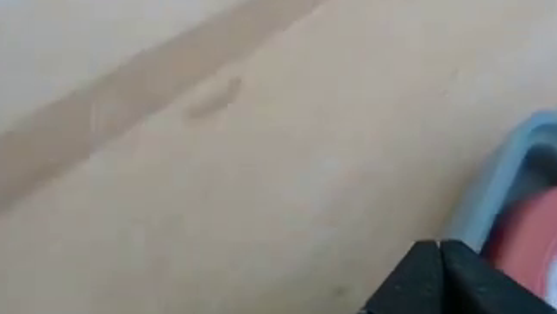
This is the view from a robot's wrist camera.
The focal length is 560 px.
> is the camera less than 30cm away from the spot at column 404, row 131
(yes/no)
yes
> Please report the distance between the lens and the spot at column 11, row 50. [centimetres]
It's roughly 14.3cm from the lens.
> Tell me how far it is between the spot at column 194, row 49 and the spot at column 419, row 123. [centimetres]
6.5cm
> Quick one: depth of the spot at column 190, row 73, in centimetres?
Looks like 14.9cm.
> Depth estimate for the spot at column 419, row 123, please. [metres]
Its depth is about 0.158m.
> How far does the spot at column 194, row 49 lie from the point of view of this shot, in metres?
0.151m or so.
